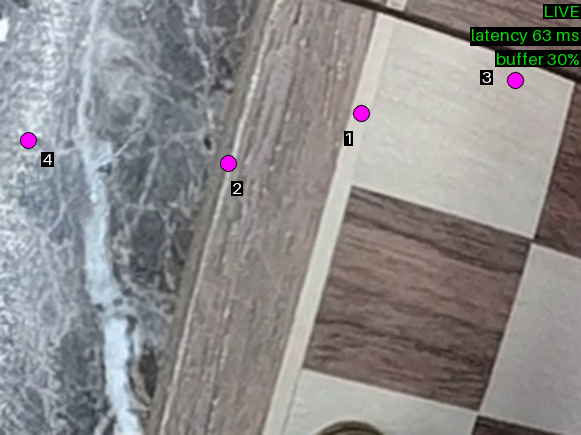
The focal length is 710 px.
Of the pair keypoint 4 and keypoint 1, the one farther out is keypoint 4.
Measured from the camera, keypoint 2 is 10.8 centimetres away.
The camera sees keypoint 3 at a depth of 10.9 centimetres.
